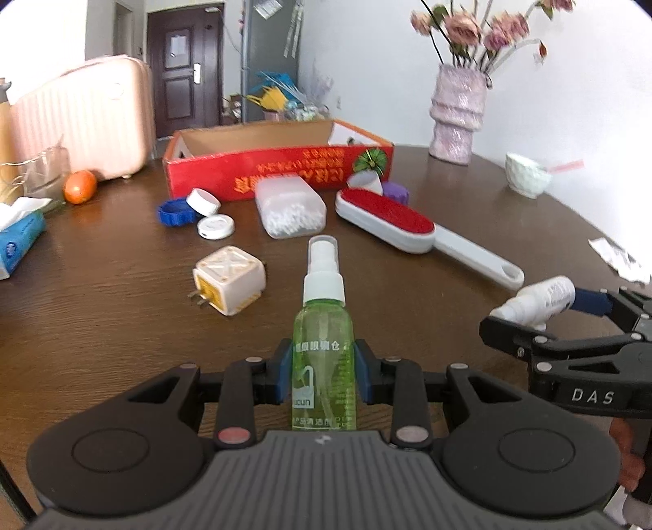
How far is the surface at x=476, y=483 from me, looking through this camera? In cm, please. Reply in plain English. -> Estimated at 4.1 cm.
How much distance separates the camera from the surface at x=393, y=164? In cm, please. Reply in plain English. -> Estimated at 58.4 cm.
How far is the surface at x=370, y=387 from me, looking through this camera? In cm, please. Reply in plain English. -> Around 9.9 cm.
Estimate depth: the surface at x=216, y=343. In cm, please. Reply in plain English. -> Roughly 20.6 cm.
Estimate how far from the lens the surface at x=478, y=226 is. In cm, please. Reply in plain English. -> Depth: 39.1 cm.
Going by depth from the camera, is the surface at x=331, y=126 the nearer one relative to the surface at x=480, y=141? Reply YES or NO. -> YES.
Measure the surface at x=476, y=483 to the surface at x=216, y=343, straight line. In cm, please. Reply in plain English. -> It's about 19.7 cm.
